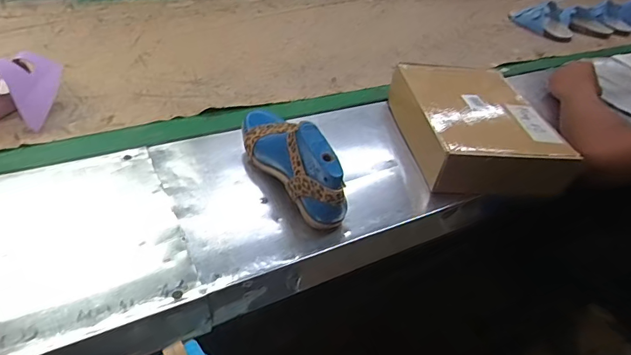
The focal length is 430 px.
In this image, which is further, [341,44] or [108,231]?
[341,44]

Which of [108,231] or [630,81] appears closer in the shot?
[108,231]

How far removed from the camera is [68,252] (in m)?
0.494

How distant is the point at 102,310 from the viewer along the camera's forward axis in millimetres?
429

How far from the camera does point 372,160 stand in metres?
0.676

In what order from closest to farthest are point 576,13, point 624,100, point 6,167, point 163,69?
point 6,167
point 163,69
point 624,100
point 576,13

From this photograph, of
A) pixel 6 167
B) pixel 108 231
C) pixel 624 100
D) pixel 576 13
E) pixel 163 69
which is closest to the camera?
pixel 108 231

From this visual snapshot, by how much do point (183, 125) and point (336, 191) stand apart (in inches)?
13.35

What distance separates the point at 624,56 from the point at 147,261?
51.21 inches

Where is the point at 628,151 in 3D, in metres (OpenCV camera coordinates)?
(0.511, -0.043, 0.698)

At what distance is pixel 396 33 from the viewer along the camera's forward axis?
1.206 m

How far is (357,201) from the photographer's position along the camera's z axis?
0.593 m

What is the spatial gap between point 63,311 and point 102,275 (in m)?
0.051

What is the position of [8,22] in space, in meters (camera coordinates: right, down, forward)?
(-0.700, -0.353, 0.975)

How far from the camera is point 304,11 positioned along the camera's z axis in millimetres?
1214

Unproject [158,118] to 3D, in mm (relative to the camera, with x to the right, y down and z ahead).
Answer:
(-268, -100, 733)

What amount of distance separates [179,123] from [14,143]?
23.8 cm

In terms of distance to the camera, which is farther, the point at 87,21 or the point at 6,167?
the point at 87,21

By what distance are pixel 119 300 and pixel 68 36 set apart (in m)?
0.758

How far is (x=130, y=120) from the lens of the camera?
0.712 m

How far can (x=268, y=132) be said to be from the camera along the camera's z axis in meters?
0.633

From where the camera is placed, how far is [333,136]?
731 millimetres

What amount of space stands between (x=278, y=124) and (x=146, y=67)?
377 millimetres
